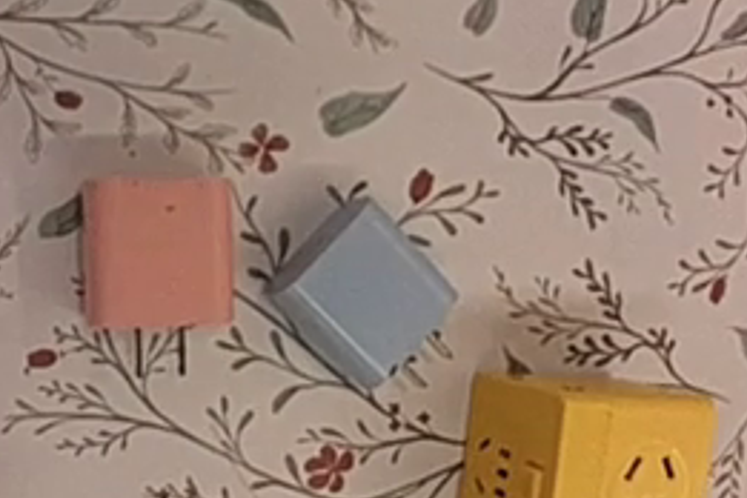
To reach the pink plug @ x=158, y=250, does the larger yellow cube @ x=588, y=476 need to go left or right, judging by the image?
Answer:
left
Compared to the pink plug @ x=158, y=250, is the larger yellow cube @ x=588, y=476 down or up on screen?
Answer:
down
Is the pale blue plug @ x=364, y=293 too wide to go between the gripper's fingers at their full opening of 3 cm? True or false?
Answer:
true
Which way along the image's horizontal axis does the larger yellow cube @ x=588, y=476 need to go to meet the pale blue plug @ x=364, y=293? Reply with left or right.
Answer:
left
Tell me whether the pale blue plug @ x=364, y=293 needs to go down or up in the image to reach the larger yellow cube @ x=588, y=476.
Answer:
down
